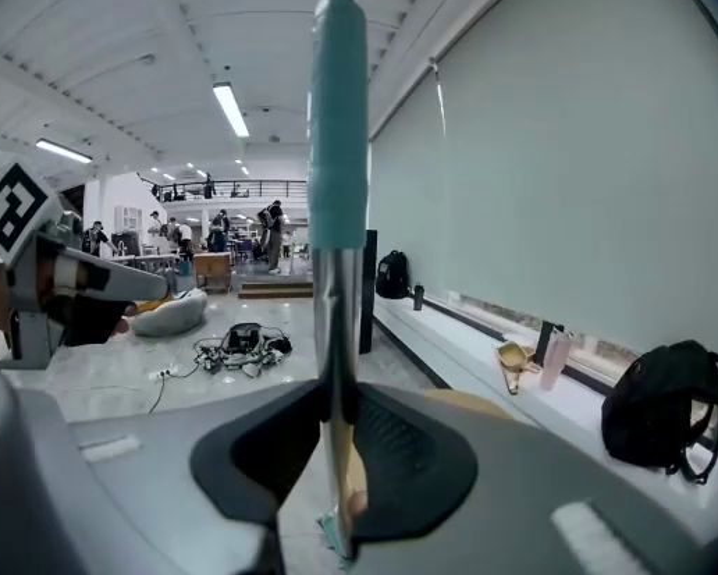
Between the teal grip at (337, 138) and pixel (241, 347), the distance is 1.8 m.
The distance between the camera and pixel (216, 279) comes out to 3.4 m.
Pixel (241, 347) is at a depth of 1.5 m.
A straight line from pixel (338, 102) to pixel (216, 279) would be 4.3 m long.
The real-world distance between pixel (270, 95) and pixel (227, 142) is approximately 1.7 m.
